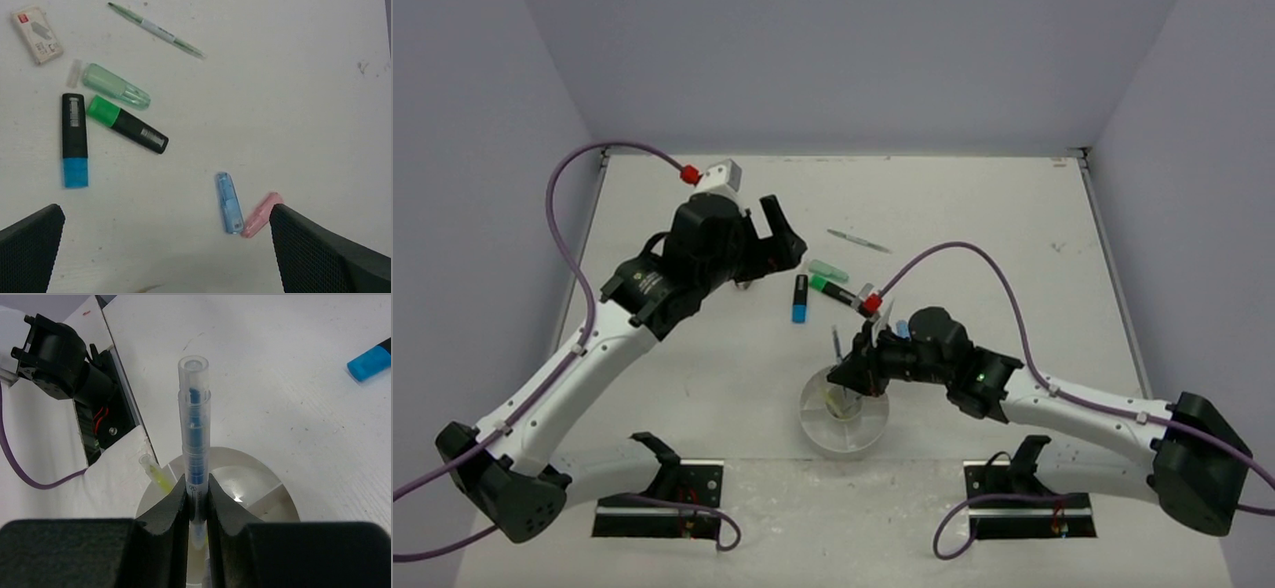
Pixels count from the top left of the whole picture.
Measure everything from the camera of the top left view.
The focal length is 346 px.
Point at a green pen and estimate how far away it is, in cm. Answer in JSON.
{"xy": [156, 29], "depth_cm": 45.0}
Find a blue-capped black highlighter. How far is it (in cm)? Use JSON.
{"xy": [74, 139], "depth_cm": 37.9}
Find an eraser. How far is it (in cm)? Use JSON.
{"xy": [37, 35], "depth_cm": 36.7}
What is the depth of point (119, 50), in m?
0.425
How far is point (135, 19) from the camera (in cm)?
43.6
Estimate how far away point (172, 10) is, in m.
0.463
